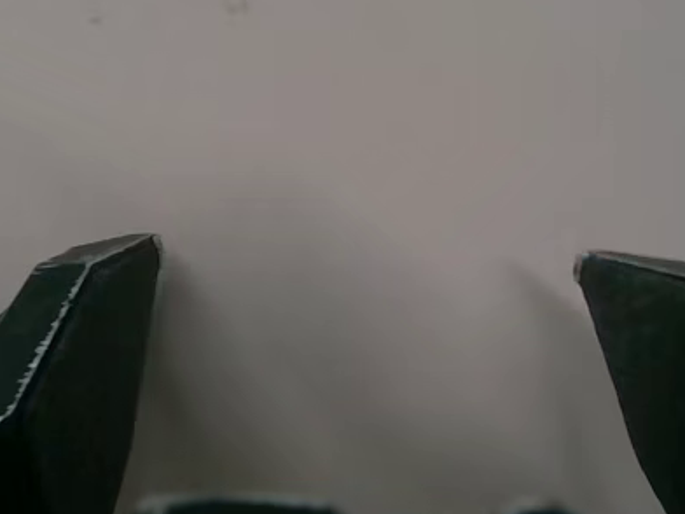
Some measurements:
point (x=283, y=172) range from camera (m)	0.114
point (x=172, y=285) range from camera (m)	0.104
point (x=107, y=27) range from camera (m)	0.122
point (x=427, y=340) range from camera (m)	0.108
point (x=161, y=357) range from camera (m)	0.101
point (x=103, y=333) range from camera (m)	0.074
